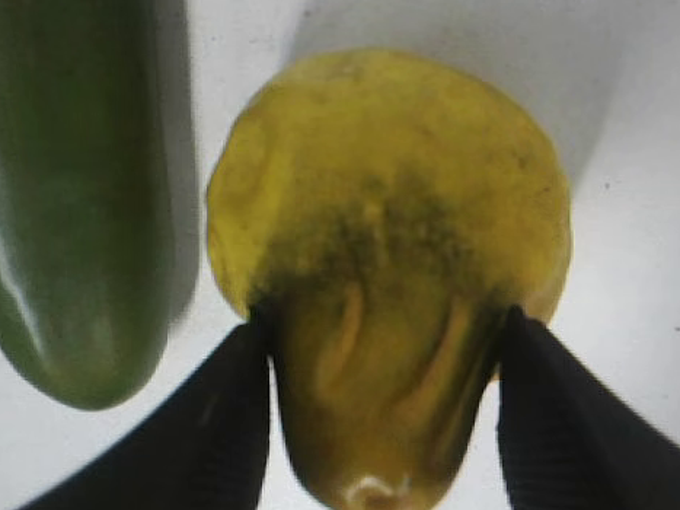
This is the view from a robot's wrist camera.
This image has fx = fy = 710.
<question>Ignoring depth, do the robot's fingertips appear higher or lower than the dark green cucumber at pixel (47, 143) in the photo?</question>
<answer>Lower</answer>
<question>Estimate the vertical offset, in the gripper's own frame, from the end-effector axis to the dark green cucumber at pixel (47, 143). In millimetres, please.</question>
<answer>Up: 28 mm</answer>
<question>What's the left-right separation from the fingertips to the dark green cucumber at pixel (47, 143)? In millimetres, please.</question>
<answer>Left: 66 mm</answer>
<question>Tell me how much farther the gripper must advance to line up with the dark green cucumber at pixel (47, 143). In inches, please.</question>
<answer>1.5 in</answer>
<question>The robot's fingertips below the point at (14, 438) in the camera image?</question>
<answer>No</answer>
